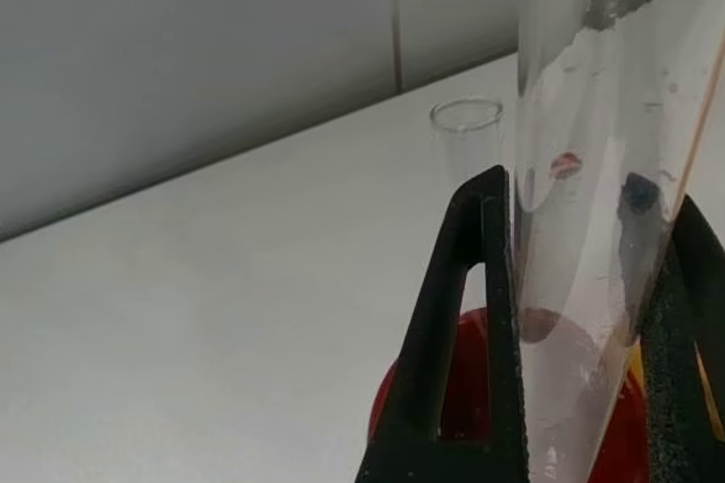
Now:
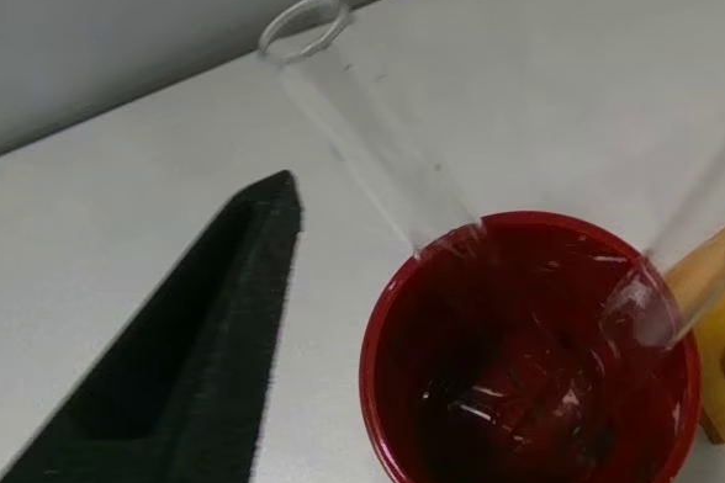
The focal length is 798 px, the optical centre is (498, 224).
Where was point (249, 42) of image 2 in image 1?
[272, 131]
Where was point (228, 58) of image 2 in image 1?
[253, 145]
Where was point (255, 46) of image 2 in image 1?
[277, 135]
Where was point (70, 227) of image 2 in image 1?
[106, 293]
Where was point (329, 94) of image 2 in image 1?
[342, 181]
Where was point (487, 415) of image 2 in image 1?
hidden
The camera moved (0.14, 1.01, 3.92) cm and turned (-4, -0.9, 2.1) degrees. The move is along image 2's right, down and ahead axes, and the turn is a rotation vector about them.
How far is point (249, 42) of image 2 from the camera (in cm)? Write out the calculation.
Match in image 1: (272, 131)
Lens distortion: small
Corrected for the turn = (272, 131) rotated by (4, 0.9, -2.1) degrees = (279, 83)
Parallax in y = 83 - 42 = 41 px
Pixels from centre = 83 - 224 = -141 px
Depth = (focal length * move down - pixels from centre * move ahead) / parallax = (798 * 1.01 - (-141) * 3.92) / 41 = (805.98 - (-552.72)) / 41 = 1358.7 / 41 = 33.1 cm
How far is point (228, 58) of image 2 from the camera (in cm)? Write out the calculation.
Match in image 1: (253, 145)
Lens distortion: small
Corrected for the turn = (253, 145) rotated by (4, 0.9, -2.1) degrees = (261, 98)
Parallax in y = 98 - 58 = 40 px
Pixels from centre = 98 - 224 = -126 px
Depth = (focal length * move down - pixels from centre * move ahead) / parallax = (798 * 1.01 - (-126) * 3.92) / 40 = (805.98 - (-493.92)) / 40 = 1299.9 / 40 = 32.5 cm
